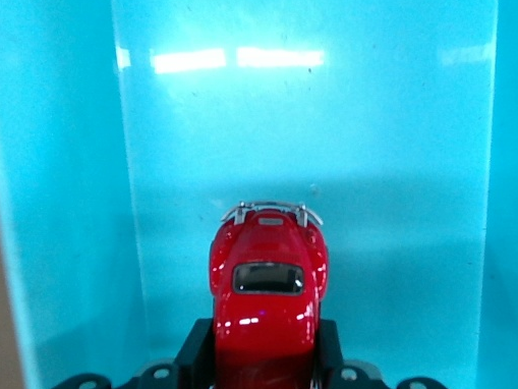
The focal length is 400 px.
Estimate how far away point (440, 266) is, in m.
0.25
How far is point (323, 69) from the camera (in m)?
0.23
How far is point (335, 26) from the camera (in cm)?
22.4
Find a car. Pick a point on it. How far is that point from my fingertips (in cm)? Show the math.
Where the fingertips would meet: at (267, 343), depth ~ 16.4 cm
Car: at (269, 262), depth ~ 13.7 cm
Ahead = object depth - fingertip depth = 13.7 - 16.4 = -2.7 cm
Right of the fingertips ~ 0.2 cm
Down from the fingertips ~ -3.8 cm
Total distance = sqrt(ahead**2 + right**2 + down**2) = sqrt((-2.7)**2 + 0.2**2 + (-3.8)**2) = 4.7 cm
